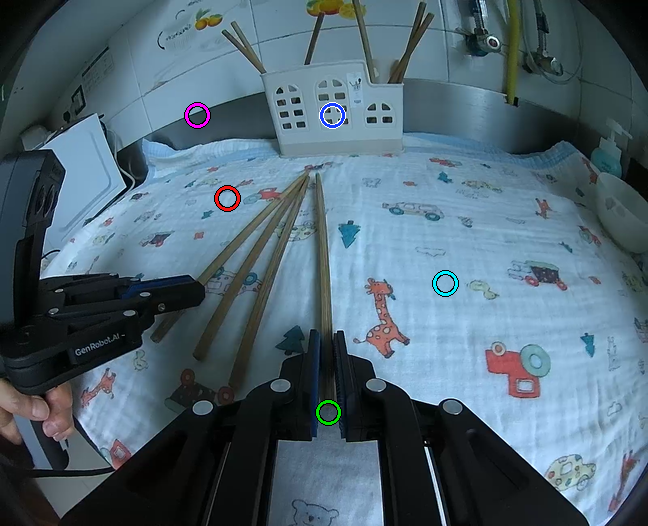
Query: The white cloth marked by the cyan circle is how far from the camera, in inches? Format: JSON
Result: {"result_in": 5.8}
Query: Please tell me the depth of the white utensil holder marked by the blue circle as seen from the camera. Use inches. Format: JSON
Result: {"result_in": 11.4}
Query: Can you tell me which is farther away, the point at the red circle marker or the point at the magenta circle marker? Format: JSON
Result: {"result": "point at the magenta circle marker"}
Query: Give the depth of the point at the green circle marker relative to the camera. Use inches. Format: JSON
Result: {"result_in": 4.1}
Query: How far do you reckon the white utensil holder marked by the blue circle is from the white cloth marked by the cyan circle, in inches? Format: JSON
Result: {"result_in": 10.8}
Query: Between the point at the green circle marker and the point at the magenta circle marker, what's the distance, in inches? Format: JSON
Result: {"result_in": 22.1}
